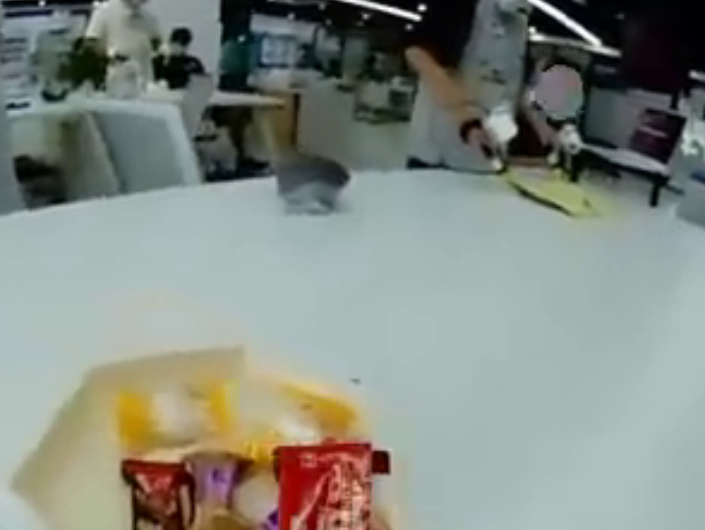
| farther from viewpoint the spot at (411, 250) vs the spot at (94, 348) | the spot at (411, 250) |
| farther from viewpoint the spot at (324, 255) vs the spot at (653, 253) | the spot at (653, 253) |
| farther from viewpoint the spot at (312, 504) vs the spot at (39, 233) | the spot at (39, 233) |
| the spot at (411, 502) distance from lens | 27.8 cm |
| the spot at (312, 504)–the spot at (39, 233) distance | 62.7 cm |
